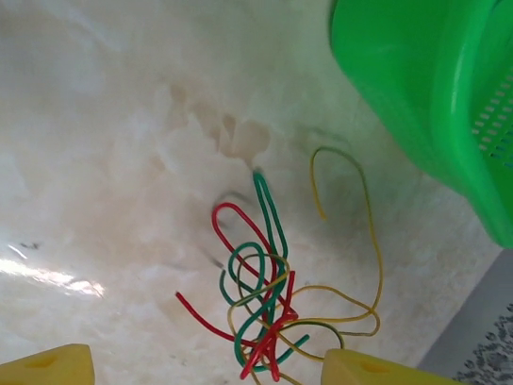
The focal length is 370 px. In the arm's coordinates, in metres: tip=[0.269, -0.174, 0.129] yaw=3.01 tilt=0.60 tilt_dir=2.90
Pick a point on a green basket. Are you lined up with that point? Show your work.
Green basket: pixel (398, 46)
Going straight down, the gripper lands at: (70, 201)
Offset right in the image ≈ 0.138 m
Offset up in the image ≈ 0.066 m
Image right, in the arm's axes = (cos(yaw), sin(yaw)) = (cos(3.01), sin(3.01)) = (-0.991, 0.131)
Image up, in the arm's axes = (-sin(yaw), cos(yaw)) = (-0.131, -0.991)
Move = offset right × image right + offset up × image up = 0.138 × (-0.991, 0.131) + 0.066 × (-0.131, -0.991) = (-0.145, -0.047) m
New position = tip + move = (0.269, -0.174) + (-0.145, -0.047) = (0.124, -0.221) m
Length of the move = √((-0.145)² + (-0.047)²) = 0.152 m
Lined up (within 0.02 m)? 0.152 ≥ 0.02, so no
